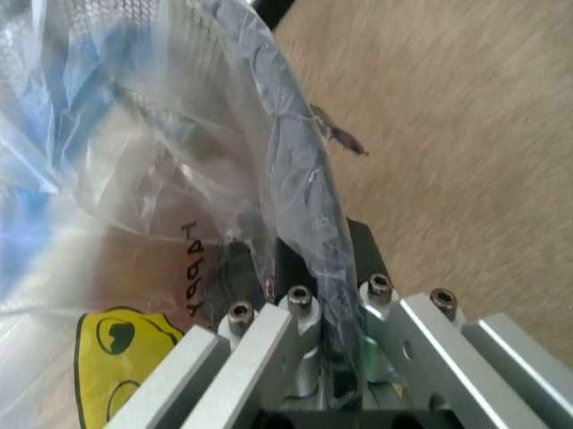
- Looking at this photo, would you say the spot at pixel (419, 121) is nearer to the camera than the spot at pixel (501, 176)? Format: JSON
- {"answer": false}
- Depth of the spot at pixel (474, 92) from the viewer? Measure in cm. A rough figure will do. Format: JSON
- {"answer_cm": 30}
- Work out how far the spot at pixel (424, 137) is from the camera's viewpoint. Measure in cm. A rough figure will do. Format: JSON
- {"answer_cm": 32}
